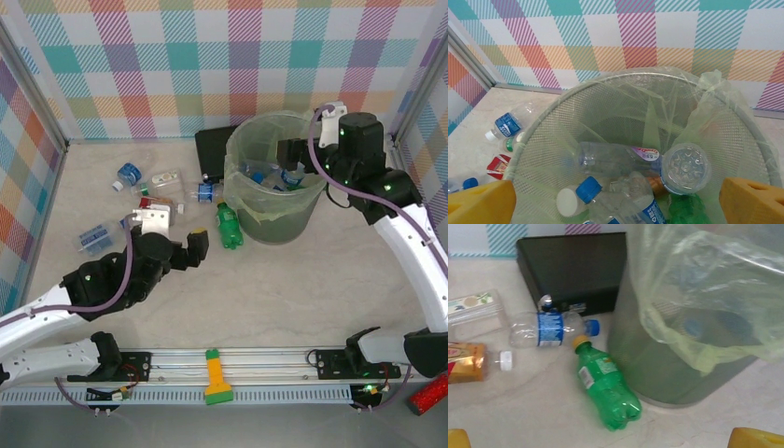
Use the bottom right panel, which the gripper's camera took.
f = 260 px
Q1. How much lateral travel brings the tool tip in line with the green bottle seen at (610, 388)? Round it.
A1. Right 2 cm

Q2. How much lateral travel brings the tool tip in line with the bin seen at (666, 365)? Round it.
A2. Right 9 cm

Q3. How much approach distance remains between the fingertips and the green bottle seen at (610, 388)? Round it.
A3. Around 24 cm

